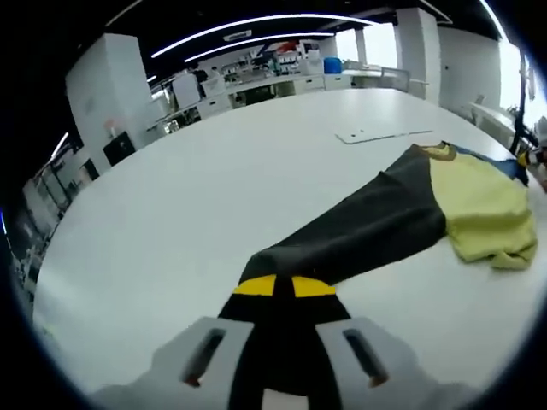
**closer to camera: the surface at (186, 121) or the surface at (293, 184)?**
surface at (293, 184)

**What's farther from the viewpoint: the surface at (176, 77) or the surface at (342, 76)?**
surface at (342, 76)

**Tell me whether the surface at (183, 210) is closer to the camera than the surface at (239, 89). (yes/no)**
Yes.

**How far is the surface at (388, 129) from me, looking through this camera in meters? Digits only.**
0.36

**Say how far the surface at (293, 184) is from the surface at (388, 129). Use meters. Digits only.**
0.31

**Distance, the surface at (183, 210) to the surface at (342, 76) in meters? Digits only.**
2.46

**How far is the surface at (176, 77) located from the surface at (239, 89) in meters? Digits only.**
0.82

